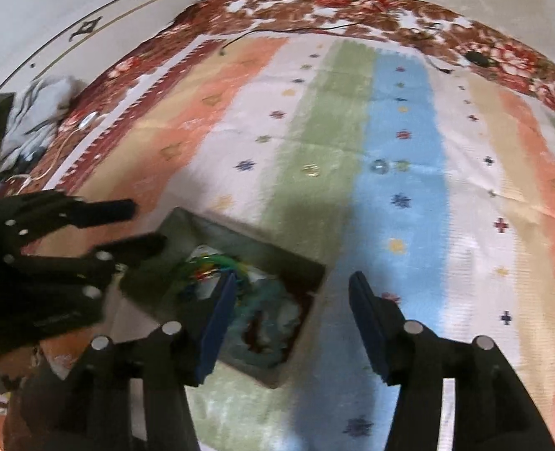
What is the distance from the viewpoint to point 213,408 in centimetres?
17.6

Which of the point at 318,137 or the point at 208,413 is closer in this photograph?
the point at 208,413

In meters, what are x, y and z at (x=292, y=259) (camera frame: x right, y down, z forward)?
(0.011, 0.024, 0.185)

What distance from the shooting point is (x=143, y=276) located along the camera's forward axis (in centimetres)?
19.4

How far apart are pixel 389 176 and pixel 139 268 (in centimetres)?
28.2

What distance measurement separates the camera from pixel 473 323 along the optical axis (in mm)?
180

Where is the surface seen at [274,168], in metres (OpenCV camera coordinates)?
(-0.004, -0.068, 0.306)

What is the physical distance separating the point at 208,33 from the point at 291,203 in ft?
2.319

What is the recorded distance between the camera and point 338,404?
0.552ft

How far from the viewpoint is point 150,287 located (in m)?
0.205

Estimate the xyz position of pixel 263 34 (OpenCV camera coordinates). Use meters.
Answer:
(-0.046, -0.514, 0.557)

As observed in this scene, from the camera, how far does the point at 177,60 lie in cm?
54.4

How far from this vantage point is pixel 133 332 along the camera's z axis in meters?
0.212

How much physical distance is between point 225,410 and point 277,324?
9.2 centimetres

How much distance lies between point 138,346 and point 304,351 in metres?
0.158

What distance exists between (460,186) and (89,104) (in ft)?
2.664

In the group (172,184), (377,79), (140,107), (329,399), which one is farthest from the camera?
(140,107)

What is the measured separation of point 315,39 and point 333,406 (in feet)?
2.292

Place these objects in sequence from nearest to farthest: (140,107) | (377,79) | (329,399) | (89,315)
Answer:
1. (89,315)
2. (329,399)
3. (377,79)
4. (140,107)

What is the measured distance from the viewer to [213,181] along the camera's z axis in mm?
304

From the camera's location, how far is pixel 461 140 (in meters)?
0.298

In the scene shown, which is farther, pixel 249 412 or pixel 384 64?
pixel 384 64

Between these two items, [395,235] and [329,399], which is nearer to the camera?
[329,399]
